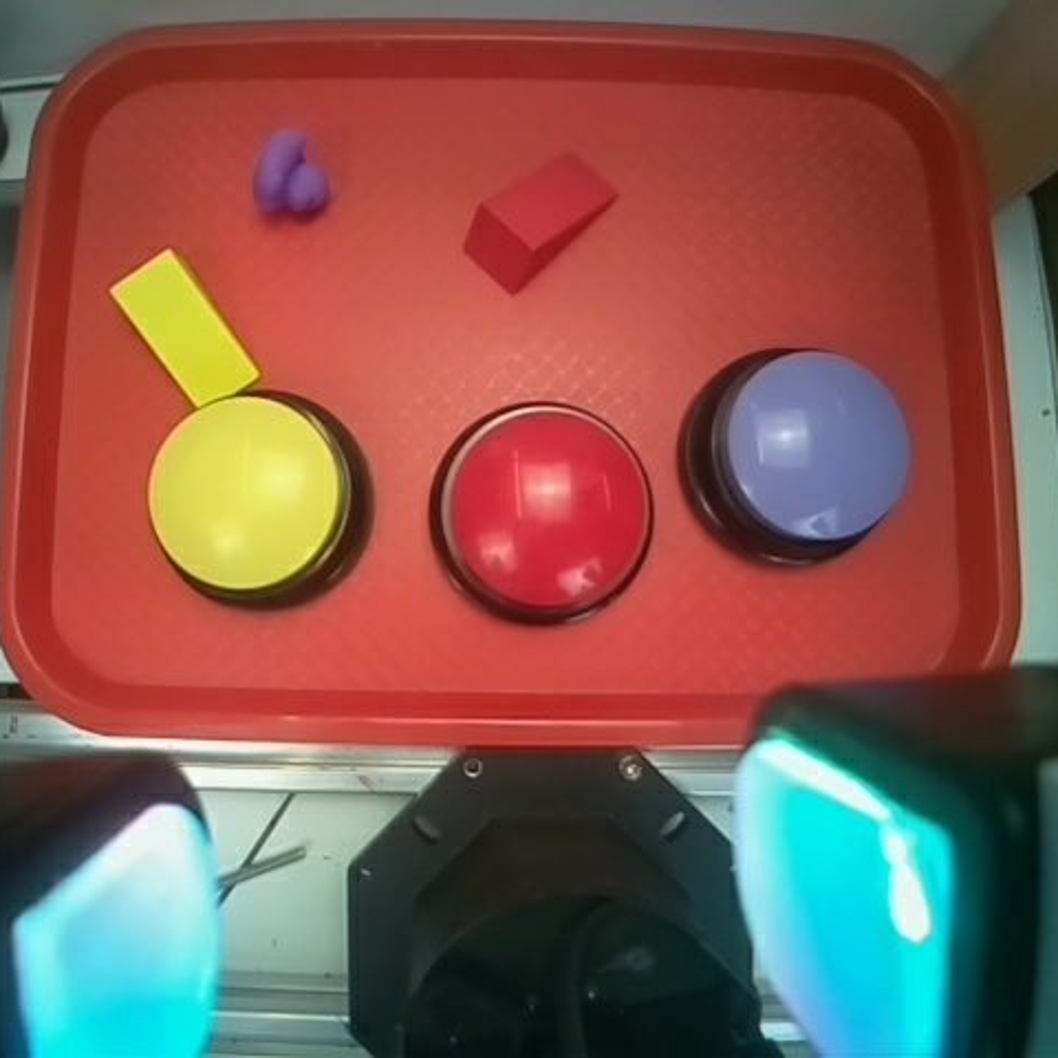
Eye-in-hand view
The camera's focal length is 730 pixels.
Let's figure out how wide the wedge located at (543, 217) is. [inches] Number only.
1.3
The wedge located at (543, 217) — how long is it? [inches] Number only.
2.4
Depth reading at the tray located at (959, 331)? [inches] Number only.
11.8
